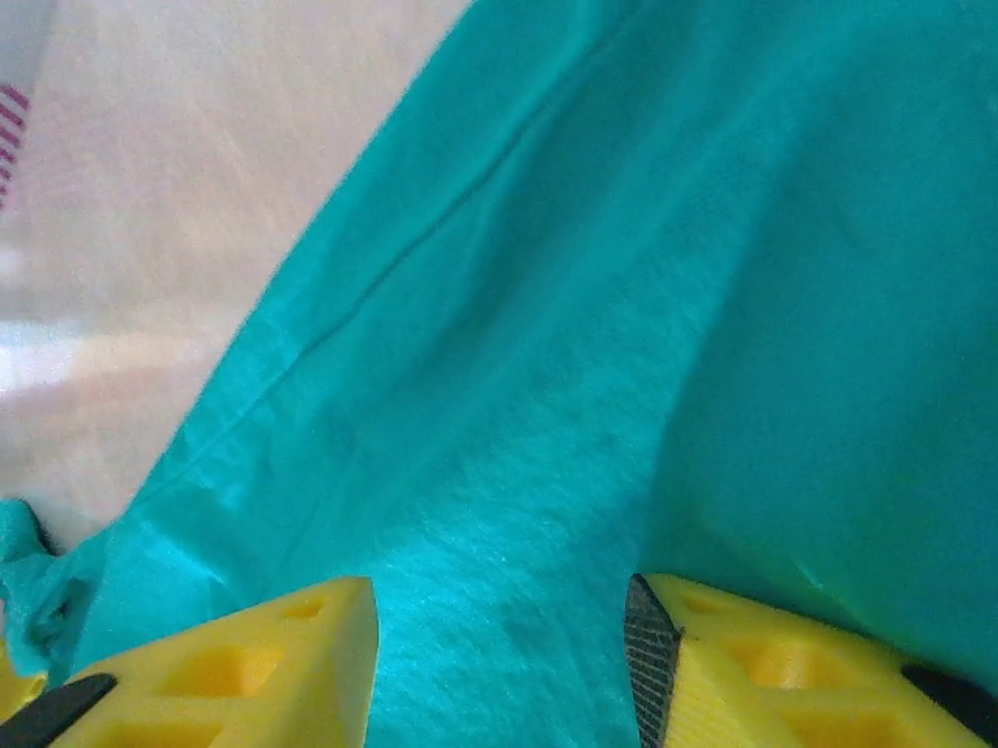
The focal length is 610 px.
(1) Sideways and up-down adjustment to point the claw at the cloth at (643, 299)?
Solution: 1.9 centimeters right, 4.5 centimeters up
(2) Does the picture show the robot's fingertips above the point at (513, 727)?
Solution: yes
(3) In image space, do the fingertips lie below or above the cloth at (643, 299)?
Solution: below
